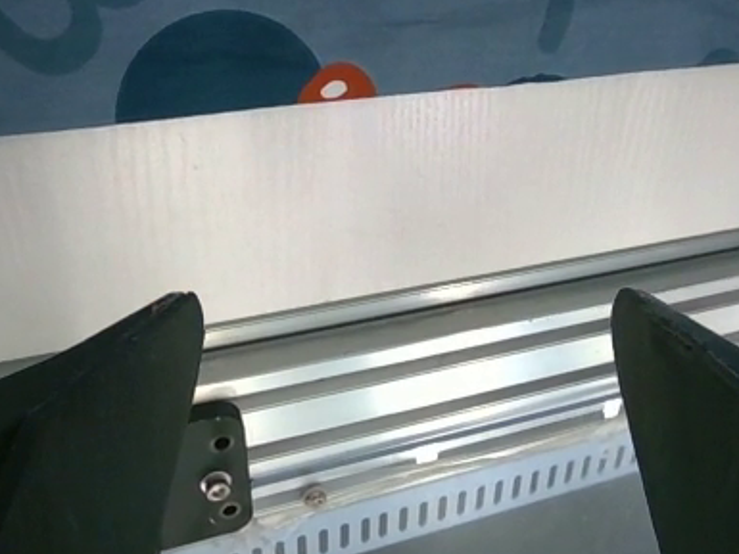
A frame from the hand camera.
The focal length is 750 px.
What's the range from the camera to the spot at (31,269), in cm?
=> approximately 26.7 cm
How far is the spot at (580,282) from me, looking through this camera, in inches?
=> approximately 14.1 in
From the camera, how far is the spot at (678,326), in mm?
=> approximately 116 mm
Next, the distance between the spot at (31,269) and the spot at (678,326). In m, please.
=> approximately 0.225 m
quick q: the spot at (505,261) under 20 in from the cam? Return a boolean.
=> true
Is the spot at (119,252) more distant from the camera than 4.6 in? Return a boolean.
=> true
